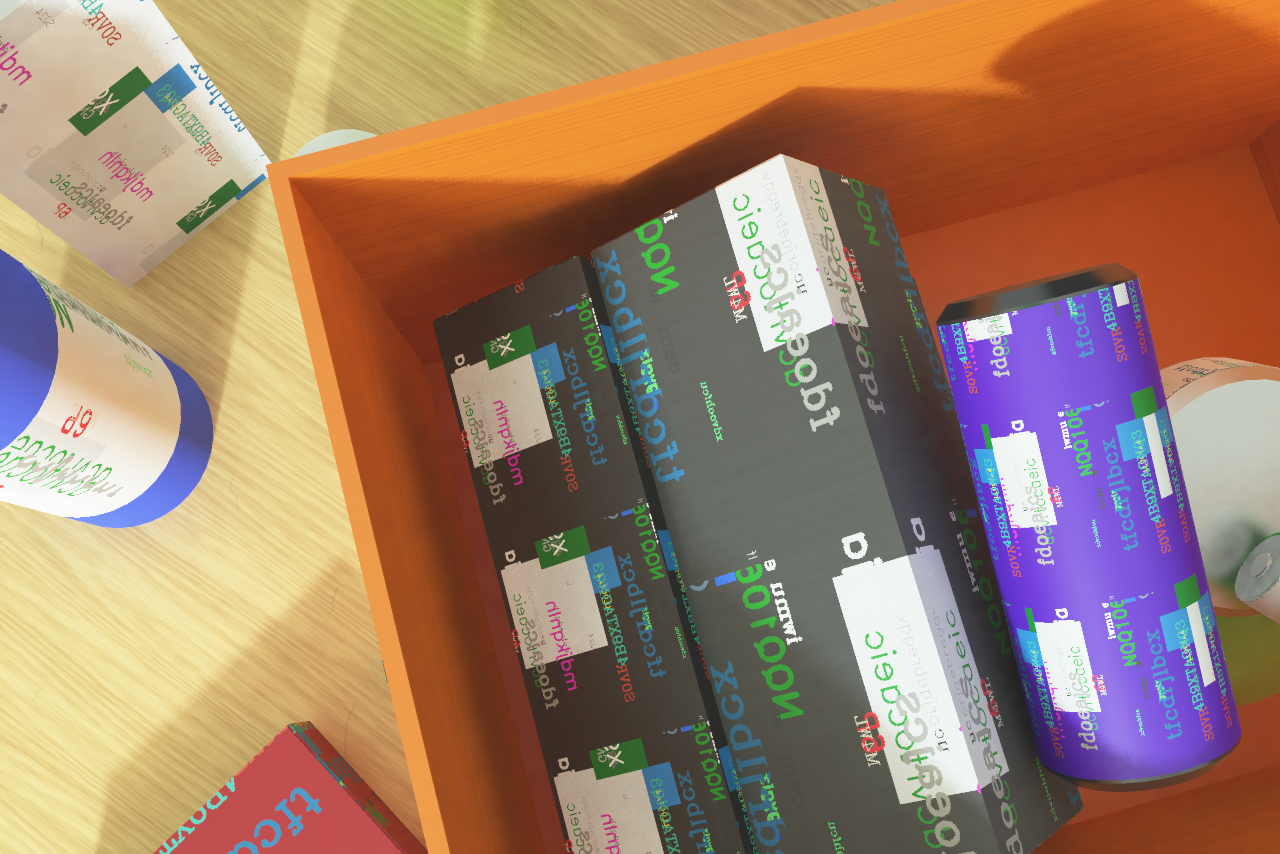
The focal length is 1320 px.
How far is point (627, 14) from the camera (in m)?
0.592
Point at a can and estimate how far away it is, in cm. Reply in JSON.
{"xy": [1091, 529], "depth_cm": 33.4}
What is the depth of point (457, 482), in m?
0.551
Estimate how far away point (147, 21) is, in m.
0.439
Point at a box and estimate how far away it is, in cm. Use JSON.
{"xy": [826, 522], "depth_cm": 36.1}
